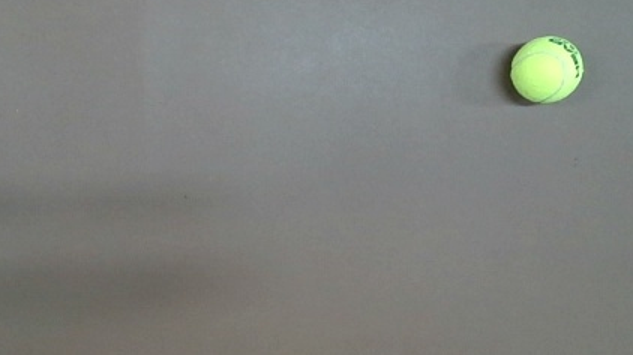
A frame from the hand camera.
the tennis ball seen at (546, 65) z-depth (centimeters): 56.5
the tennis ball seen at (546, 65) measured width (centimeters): 6.5
